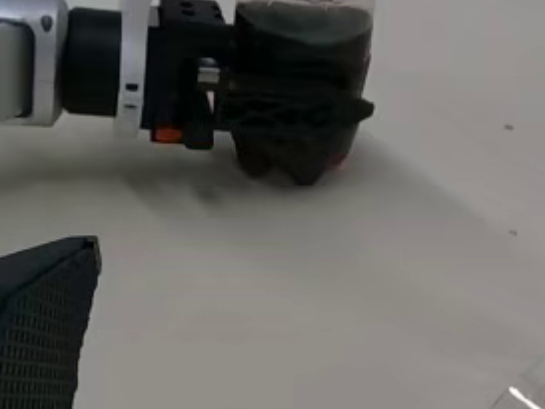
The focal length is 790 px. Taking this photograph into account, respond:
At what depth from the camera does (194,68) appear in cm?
34.1

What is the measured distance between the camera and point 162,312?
0.308 metres

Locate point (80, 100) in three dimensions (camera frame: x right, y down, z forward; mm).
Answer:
(-83, -45, 342)

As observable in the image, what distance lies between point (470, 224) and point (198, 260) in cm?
13.2

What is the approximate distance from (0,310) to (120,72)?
0.883 feet

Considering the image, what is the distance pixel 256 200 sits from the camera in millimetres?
372

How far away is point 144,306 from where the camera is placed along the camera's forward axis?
1.017 feet

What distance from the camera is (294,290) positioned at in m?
0.325

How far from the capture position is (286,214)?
0.366 m

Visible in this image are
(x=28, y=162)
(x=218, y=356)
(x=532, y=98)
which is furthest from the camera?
(x=532, y=98)

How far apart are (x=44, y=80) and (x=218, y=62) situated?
7.4 cm

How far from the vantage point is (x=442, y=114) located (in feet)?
1.500

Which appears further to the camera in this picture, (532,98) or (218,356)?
(532,98)

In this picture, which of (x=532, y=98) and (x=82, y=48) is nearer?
(x=82, y=48)

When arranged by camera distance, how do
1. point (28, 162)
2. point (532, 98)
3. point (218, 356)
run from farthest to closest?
point (532, 98) > point (28, 162) > point (218, 356)

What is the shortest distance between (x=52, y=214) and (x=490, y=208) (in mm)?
206

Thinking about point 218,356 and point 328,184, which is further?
point 328,184

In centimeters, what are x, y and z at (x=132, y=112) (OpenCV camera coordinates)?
(-5.9, -3.9, 33.6)

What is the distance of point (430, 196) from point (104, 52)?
170 millimetres

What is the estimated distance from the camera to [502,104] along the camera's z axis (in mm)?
477

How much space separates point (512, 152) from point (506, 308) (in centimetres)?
13.0

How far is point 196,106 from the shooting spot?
1.137 feet

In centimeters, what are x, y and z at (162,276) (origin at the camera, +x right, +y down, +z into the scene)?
(-4.5, 2.9, 32.5)
